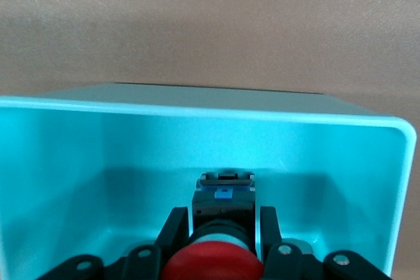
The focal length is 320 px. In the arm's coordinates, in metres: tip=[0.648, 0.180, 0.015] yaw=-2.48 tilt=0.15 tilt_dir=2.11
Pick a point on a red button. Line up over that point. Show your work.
Red button: at (212, 272)
Going straight down, the gripper lands at: (227, 198)
Offset right in the image ≈ 0.001 m
Offset up in the image ≈ 0.019 m, ignoring height (the point only appears below the landing spot because of the viewpoint)
Image right, in the arm's axes = (cos(yaw), sin(yaw)) = (cos(-2.48), sin(-2.48)) = (-0.789, -0.614)
Image up, in the arm's axes = (-sin(yaw), cos(yaw)) = (0.614, -0.789)
Move = offset right * image right + offset up * image up = 0.001 * (-0.789, -0.614) + 0.019 * (0.614, -0.789) = (0.011, -0.016) m
New position = tip + move = (0.648, 0.180) + (0.011, -0.016) = (0.659, 0.164) m
Distance to move = sqrt(0.011^2 + (-0.016)^2) = 0.019 m
Lined up before moving (within 0.02 m)? 0.019 < 0.02, so yes
